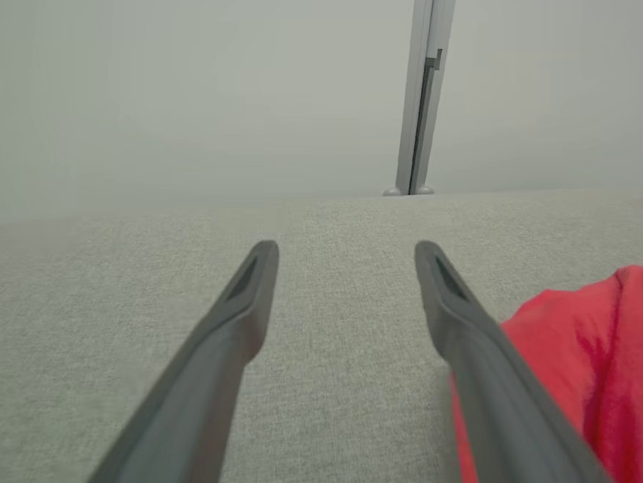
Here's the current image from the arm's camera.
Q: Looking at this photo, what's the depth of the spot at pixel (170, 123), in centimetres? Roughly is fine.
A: 64cm.
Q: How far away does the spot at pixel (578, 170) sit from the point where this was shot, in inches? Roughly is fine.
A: 29in.
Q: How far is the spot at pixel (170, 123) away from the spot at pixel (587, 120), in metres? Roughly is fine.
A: 0.81m.
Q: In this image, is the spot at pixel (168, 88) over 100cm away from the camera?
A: No.
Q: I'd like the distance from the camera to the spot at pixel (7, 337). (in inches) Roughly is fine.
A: 10in.
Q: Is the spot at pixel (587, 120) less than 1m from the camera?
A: Yes.
